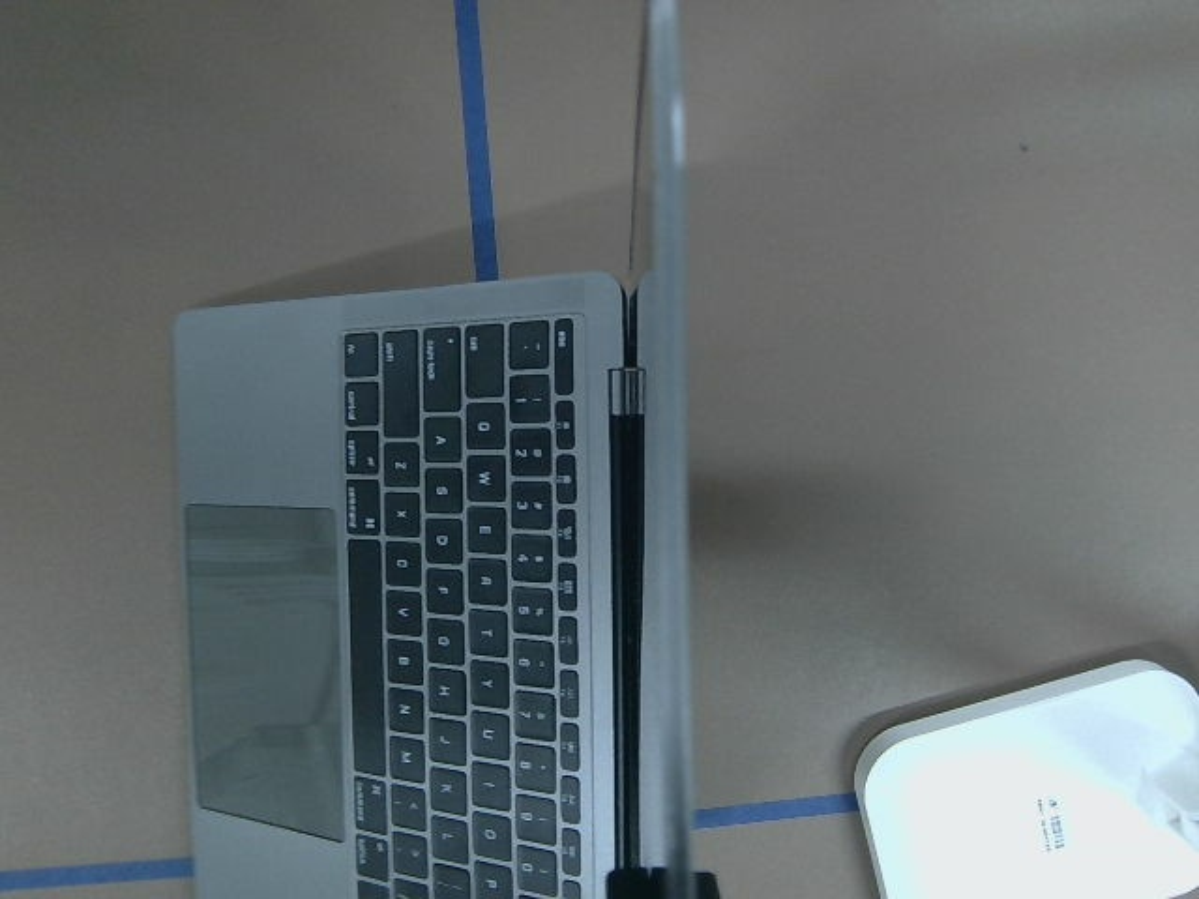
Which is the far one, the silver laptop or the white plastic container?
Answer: the white plastic container
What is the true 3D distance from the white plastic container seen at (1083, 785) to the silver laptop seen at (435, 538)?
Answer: 33.3 centimeters
